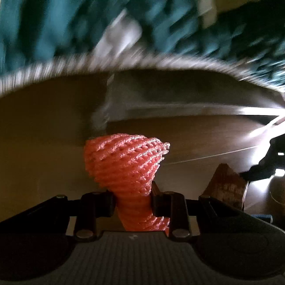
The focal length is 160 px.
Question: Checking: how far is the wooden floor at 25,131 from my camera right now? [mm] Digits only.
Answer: 277

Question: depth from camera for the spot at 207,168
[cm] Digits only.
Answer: 36.0

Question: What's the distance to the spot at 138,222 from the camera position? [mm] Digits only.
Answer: 113

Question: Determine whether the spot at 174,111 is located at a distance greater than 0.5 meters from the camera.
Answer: nope

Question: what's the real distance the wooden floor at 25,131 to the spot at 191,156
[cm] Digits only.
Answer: 36.7

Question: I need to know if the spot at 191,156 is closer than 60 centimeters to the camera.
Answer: yep

